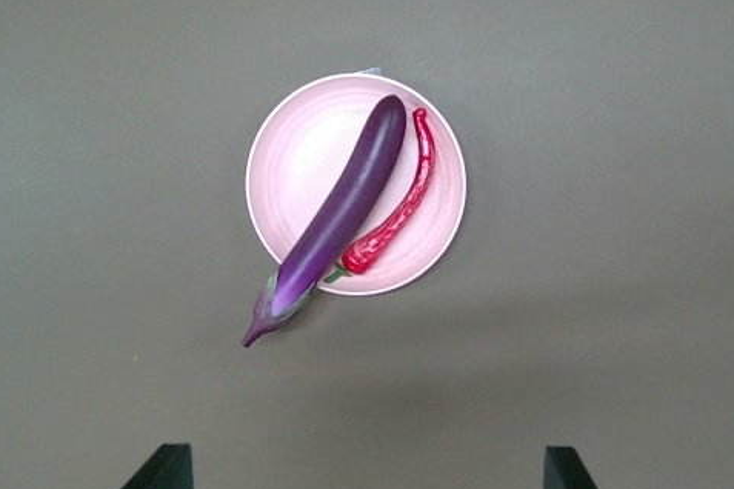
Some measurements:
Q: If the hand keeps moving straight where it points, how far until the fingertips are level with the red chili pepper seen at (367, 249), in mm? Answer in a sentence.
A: Measured along the approach axis, the fingertips are short of the red chili pepper seen at (367, 249) by 377 millimeters.
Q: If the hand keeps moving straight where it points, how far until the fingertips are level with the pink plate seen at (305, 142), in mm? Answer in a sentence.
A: Measured along the approach axis, the fingertips are short of the pink plate seen at (305, 142) by 395 millimeters.
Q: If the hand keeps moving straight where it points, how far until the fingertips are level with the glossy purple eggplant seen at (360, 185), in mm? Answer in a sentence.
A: Measured along the approach axis, the fingertips are short of the glossy purple eggplant seen at (360, 185) by 355 millimeters.
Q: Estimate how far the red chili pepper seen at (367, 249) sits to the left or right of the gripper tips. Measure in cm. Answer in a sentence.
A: The lateral shift required before the jaws line up with the red chili pepper seen at (367, 249) is 2.7 centimeters left.
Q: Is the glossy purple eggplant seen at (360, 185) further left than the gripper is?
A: Yes.
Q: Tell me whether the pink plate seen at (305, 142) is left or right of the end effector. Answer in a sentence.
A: To bring the tool in line with the pink plate seen at (305, 142), nudge it left.
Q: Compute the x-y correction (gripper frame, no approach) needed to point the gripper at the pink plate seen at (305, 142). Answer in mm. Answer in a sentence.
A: To center the pink plate seen at (305, 142) on the tool axis, the gripper moves 85 millimeters left and 113 millimeters up.
